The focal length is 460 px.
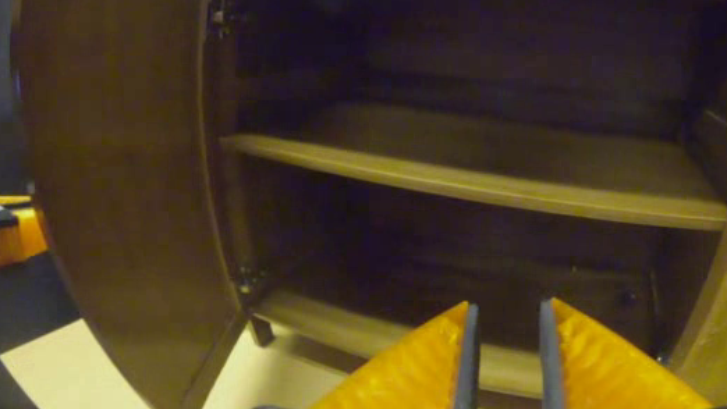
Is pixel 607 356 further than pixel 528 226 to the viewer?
No

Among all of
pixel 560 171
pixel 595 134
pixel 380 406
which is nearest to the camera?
pixel 380 406

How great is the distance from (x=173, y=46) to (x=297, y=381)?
45.3 cm

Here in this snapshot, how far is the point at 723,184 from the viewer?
286 mm

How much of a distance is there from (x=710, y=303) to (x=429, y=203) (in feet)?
1.621

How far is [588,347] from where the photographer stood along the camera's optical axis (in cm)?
11.0

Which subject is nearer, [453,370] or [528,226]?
[453,370]

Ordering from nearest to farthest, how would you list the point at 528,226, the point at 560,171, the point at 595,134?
the point at 560,171
the point at 595,134
the point at 528,226

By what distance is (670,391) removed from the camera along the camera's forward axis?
7.9cm

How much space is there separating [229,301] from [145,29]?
13.77 inches

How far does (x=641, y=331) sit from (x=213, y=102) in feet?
1.997

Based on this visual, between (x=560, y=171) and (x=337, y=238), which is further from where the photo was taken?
(x=337, y=238)

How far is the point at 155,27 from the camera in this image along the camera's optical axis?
364 mm

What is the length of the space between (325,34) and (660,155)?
0.479 m

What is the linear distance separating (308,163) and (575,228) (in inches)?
16.78

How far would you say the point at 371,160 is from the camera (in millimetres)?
448

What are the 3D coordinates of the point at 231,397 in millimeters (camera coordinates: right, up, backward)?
(-190, -285, -521)

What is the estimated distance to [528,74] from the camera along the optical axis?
551mm

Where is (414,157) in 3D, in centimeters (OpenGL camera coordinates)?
(5.2, 5.4, -45.4)

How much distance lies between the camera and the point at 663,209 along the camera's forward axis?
0.989ft

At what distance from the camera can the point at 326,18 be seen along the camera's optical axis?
1.883 feet

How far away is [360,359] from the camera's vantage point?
0.568 m

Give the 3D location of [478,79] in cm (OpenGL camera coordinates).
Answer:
(15.8, 19.9, -58.8)
